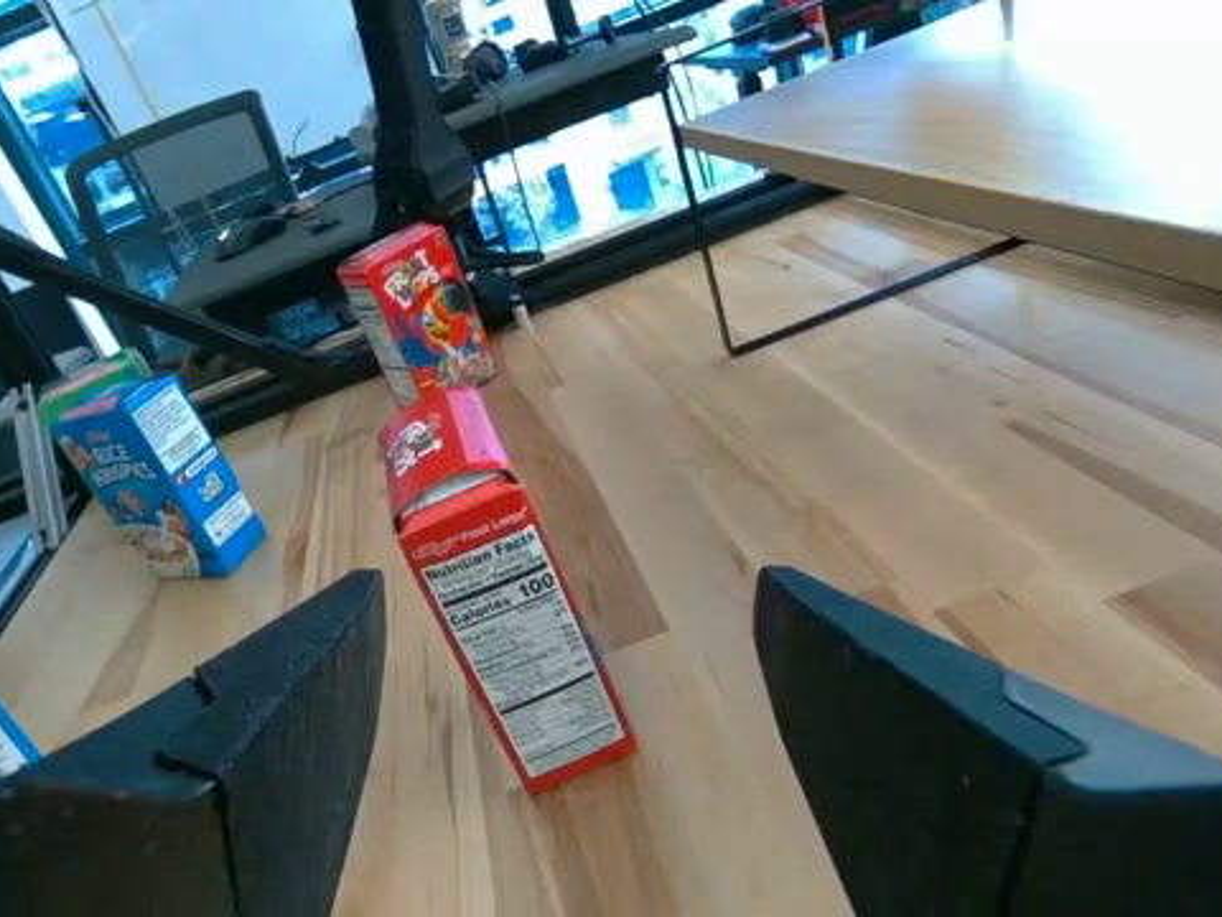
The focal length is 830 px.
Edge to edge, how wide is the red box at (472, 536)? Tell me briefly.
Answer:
It measures about 3.9cm.
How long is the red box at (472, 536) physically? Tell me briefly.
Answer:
13.9cm or so.
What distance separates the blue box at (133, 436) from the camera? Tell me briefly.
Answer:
Depth: 46.8cm.
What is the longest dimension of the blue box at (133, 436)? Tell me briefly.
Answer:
Around 12.8cm, longest side.
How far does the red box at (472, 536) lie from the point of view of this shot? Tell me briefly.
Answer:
23.6cm.
